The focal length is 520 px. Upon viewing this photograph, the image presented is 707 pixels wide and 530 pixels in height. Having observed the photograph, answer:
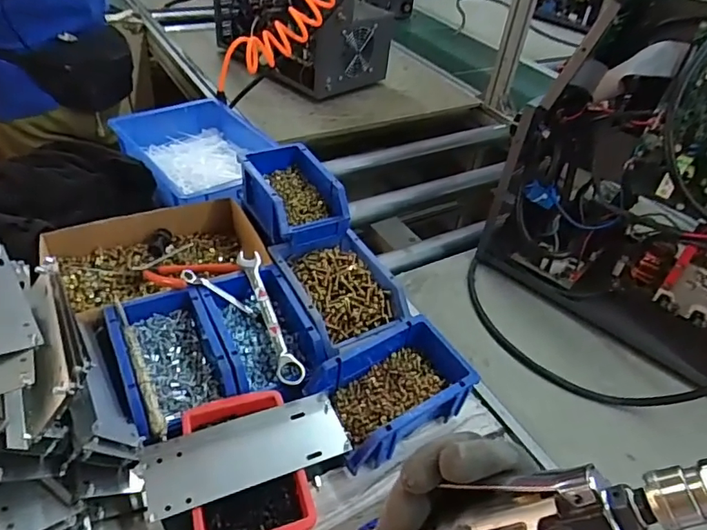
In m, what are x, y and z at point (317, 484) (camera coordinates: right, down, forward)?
(-0.036, 0.217, 0.513)

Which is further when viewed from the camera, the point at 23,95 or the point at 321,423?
the point at 23,95

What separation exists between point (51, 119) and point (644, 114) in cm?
112.3

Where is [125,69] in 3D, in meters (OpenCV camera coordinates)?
(-0.528, -0.453, 1.199)

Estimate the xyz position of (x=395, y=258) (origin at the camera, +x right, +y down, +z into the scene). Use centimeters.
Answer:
(7.1, -1.0, 88.2)

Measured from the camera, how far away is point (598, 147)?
2.316 feet

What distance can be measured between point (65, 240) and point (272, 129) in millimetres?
560

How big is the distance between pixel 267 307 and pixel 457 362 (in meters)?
0.227

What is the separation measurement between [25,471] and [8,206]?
42.9cm

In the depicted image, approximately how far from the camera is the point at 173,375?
0.560 metres

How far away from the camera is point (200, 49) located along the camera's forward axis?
5.363ft

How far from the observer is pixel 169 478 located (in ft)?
1.485

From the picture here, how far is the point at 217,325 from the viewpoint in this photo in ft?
1.859

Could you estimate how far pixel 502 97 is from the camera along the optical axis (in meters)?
1.337

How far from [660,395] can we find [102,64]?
49.13 inches

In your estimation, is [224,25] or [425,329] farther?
[224,25]

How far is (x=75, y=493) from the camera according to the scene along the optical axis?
0.435m

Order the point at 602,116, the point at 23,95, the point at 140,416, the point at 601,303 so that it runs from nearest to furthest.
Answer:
the point at 140,416, the point at 602,116, the point at 601,303, the point at 23,95

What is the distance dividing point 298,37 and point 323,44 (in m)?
0.246

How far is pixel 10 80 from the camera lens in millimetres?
1037

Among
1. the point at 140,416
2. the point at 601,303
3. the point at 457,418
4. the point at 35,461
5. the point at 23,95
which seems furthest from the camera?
the point at 23,95

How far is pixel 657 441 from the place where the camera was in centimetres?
62.3

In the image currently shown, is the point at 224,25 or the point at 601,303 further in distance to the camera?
the point at 224,25
